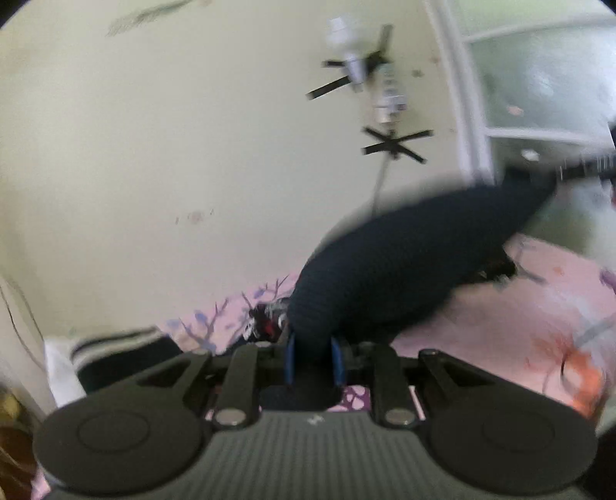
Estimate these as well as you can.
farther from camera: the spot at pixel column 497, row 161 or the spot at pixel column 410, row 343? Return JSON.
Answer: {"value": "spot at pixel column 497, row 161"}
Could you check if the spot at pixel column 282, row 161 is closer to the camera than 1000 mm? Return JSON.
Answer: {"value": true}
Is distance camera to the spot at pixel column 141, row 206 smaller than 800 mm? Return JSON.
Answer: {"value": true}
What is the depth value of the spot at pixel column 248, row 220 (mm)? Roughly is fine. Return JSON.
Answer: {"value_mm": 628}
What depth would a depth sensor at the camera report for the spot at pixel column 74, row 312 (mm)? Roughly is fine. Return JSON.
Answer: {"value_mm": 537}
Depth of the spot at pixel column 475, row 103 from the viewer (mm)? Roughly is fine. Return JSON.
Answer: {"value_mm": 607}
